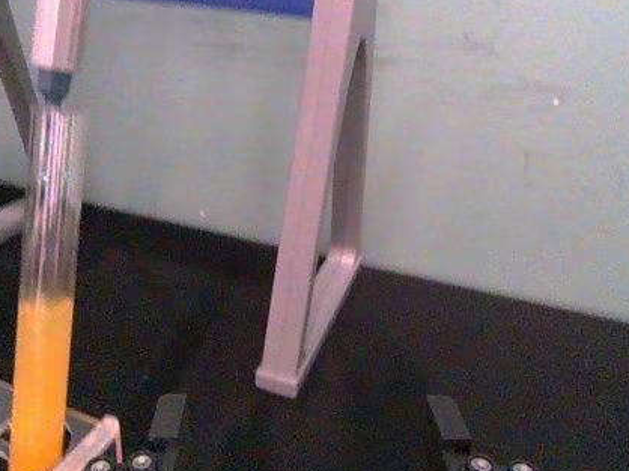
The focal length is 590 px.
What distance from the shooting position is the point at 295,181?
0.317 m

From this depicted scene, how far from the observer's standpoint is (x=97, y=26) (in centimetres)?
48.0

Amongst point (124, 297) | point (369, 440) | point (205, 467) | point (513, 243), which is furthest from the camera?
point (513, 243)

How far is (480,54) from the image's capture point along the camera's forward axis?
40.8 centimetres

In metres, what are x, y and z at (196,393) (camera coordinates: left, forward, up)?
(0.068, 0.337, -0.091)

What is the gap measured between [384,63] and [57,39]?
222mm

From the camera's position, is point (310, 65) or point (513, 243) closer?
point (310, 65)

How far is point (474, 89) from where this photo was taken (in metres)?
0.418

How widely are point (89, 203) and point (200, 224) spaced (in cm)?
11.4

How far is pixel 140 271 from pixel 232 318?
94 millimetres

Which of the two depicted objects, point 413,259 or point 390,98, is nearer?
point 390,98

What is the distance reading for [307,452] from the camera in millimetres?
307

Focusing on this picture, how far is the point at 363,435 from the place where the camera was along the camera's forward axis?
12.62 inches

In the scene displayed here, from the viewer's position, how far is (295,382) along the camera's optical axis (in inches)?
13.32

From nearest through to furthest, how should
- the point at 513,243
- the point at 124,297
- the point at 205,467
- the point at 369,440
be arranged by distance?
the point at 205,467
the point at 369,440
the point at 124,297
the point at 513,243

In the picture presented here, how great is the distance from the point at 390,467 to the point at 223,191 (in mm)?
283

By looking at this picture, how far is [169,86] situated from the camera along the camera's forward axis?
0.483 meters

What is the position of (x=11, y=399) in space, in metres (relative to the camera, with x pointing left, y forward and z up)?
(0.117, 0.221, -0.063)

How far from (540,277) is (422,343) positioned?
12.3cm

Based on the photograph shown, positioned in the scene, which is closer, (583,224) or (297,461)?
(297,461)

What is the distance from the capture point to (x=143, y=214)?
1.770ft

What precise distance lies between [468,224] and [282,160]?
15.5 cm

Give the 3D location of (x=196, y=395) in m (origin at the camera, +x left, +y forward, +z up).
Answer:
(0.068, 0.336, -0.091)
